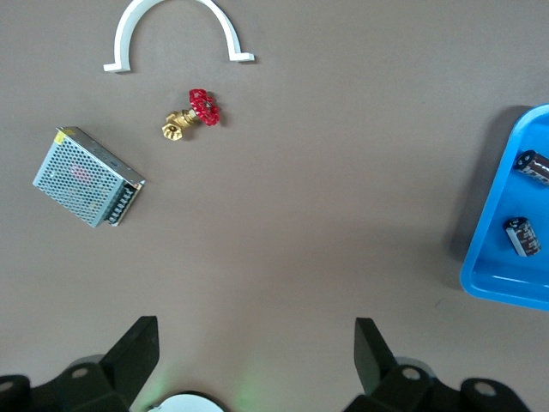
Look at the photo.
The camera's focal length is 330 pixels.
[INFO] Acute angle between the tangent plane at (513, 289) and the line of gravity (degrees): 24
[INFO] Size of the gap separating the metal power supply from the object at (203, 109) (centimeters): 8.2
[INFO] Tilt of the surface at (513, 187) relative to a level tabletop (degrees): 1
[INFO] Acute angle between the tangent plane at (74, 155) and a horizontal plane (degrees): 4
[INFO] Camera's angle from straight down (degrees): 18
